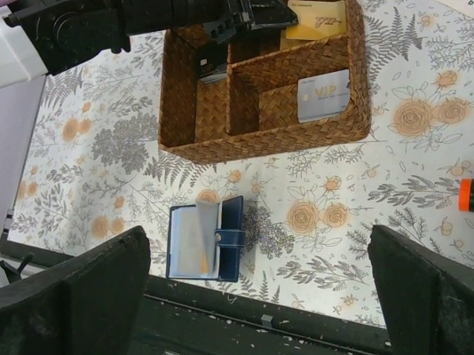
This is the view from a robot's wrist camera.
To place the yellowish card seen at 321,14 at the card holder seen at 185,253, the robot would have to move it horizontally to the left in the image.
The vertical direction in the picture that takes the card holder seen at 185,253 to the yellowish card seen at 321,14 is up.
